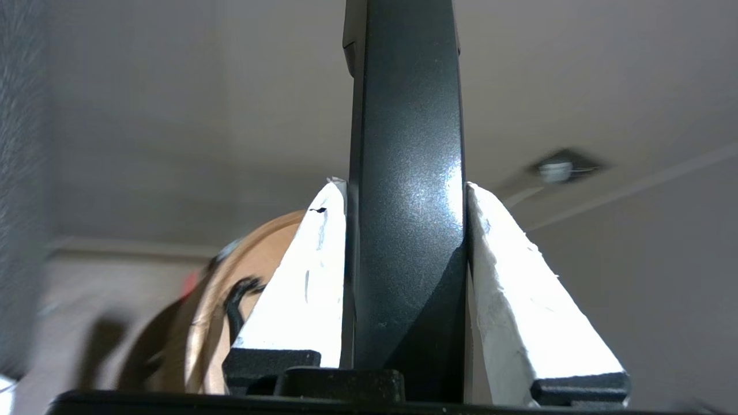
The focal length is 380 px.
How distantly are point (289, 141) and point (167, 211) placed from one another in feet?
0.86

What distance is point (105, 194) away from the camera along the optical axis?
536 mm

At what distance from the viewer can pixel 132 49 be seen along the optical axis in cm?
34.0

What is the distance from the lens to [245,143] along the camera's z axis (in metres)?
0.51

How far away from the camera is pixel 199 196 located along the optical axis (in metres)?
0.60

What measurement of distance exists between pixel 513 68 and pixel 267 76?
1.047 feet

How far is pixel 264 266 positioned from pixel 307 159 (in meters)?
0.18

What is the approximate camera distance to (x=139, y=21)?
318mm

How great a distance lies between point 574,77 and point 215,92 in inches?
19.14

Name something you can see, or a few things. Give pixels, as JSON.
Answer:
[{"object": "phone handset", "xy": [406, 144]}]

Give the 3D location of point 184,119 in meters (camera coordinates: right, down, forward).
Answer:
(-0.218, -0.108, 0.437)

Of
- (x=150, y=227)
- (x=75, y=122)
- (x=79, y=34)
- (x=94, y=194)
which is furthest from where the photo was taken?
(x=150, y=227)

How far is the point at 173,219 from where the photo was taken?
65.2cm

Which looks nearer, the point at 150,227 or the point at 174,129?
the point at 174,129

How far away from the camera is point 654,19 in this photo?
18.48 inches

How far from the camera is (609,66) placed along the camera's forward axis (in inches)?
21.14

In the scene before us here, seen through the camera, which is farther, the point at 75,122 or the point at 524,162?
the point at 524,162

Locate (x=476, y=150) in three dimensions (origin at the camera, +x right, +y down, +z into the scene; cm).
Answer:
(19.0, -11.3, 68.8)
